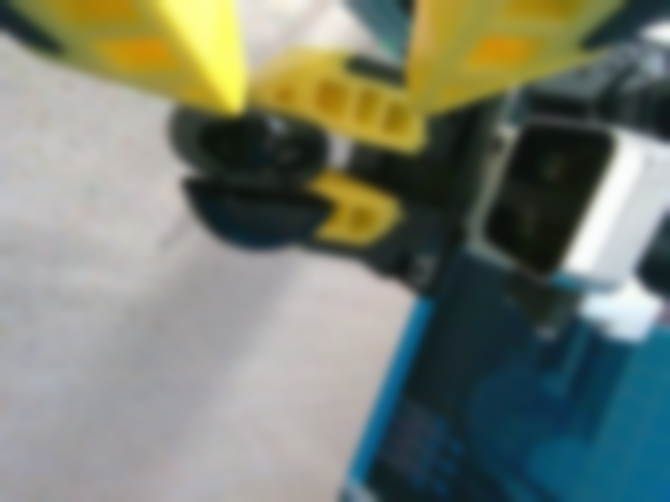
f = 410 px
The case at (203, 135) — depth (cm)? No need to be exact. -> 12
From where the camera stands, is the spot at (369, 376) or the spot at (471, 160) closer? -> spot at (471, 160)
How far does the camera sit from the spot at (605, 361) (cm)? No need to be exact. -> 58
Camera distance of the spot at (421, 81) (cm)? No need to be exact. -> 8
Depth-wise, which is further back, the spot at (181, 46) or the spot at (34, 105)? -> spot at (34, 105)
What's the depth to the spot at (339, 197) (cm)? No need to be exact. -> 14
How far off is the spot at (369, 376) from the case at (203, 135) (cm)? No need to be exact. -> 61
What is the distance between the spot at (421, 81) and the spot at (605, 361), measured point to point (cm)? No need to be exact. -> 66
